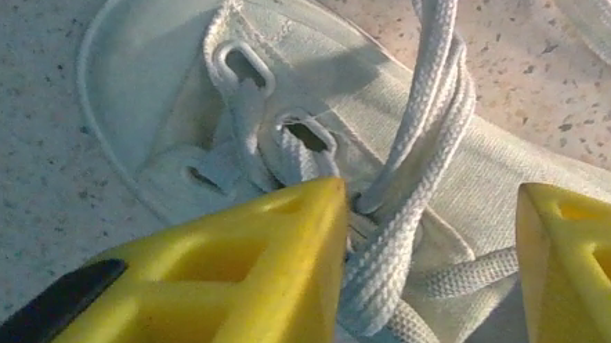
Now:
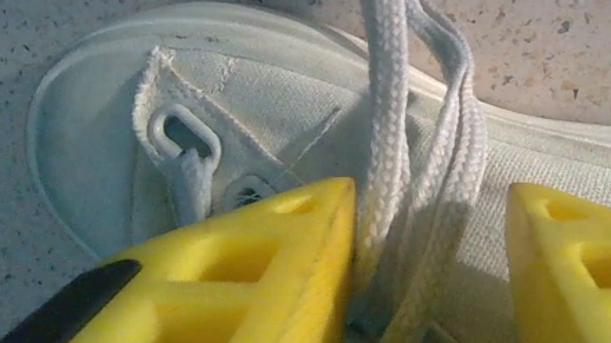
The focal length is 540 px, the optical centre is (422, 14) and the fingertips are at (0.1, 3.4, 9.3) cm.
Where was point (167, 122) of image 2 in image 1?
[230, 53]
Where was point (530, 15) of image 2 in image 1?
[506, 54]
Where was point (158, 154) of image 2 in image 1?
[219, 75]
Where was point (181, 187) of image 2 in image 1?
[238, 103]
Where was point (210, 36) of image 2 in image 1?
out of view
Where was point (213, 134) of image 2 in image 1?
[269, 71]
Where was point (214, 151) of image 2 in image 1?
[269, 83]
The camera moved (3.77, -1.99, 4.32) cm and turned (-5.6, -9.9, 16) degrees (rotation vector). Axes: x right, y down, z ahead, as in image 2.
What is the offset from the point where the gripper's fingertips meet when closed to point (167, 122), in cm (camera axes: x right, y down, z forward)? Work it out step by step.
Same point in image 1: (230, 53)
Lens distortion: small
Without the rotation = (230, 53) rotated by (5.6, 9.9, -16) degrees = (340, 36)
Shift in x = 340 - 167 = 173 px
Pixels from centre = 340 - 422 = -82 px
Depth = (focal length * move right - pixels from centre * move ahead) / shift = (540 * 3.77 - (-82) * 4.32) / 173 = (2035.8 - (-354.24)) / 173 = 2390.04 / 173 = 13.8 cm
Right of the camera = (x - centre x) * depth / focal length = (167 - 422) * 13.8 / 540 = -6.5 cm
Down from the camera = (y - centre y) * depth / focal length = (122 - 14) * 13.8 / 540 = 2.8 cm
Offset = (right, down, depth) - fingertips = (-6.5, 2.8, 13.8) - (0.1, 3.4, 9.3) = (-6.6, -0.6, 4.5) cm
Between the fingers? no
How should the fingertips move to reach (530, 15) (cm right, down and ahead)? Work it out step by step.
Same point in image 1: (506, 54)
Lens distortion: small
Without the rotation = (506, 54) rotated by (5.6, 9.9, -16) degrees = (605, -37)
Shift in x = 605 - 530 = 75 px
Pixels from centre = 605 - 422 = 183 px
Depth = (focal length * move right - pixels from centre * move ahead) / shift = (540 * 3.77 - 183 * 4.32) / 75 = (2035.8 - 790.56) / 75 = 1245.24 / 75 = 16.6 cm
Right of the camera = (x - centre x) * depth / focal length = (530 - 422) * 16.6 / 540 = 3.3 cm
Down from the camera = (y - centre y) * depth / focal length = (15 - 14) * 16.6 / 540 = 0.0 cm
Offset = (right, down, depth) - fingertips = (3.3, 0.0, 16.6) - (0.1, 3.4, 9.3) = (3.2, -3.4, 7.3) cm
Between the fingers? no
